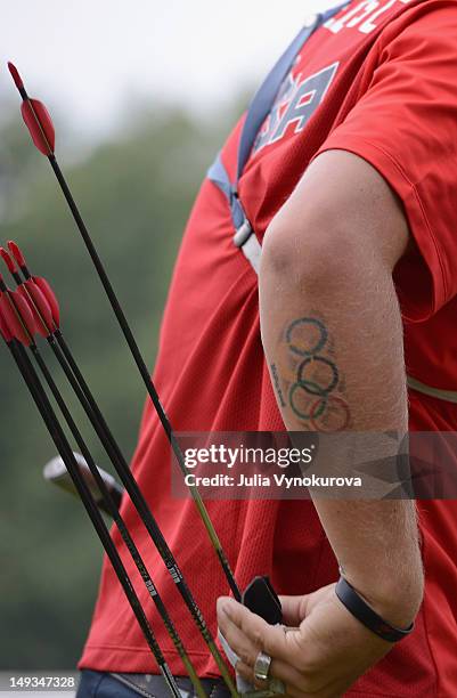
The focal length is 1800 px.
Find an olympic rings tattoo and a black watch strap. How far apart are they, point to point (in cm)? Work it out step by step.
Olympic rings tattoo: at (315, 378), depth ≈ 146.2 cm
Black watch strap: at (368, 614), depth ≈ 147.9 cm
Offset across the image ≈ 19.9 cm
Depth offset = 147.9 − 146.2 = 1.7 cm
Total distance = √(offset across the image² + depth offset²) = √(19.9² + 1.7²) = 20.0 cm
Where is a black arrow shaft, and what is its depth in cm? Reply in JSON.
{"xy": [144, 373], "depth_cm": 168.5}
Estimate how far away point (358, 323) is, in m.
1.449
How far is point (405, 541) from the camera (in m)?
1.482
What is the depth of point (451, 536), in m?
1.644
